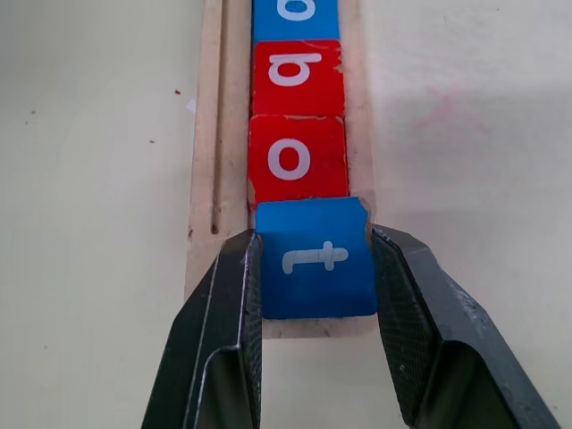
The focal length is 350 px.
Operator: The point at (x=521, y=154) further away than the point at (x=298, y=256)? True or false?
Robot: true
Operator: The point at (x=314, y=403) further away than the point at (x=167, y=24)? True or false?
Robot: false
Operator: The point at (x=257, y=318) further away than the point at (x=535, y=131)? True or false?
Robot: false
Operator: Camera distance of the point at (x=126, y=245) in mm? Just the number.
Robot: 109
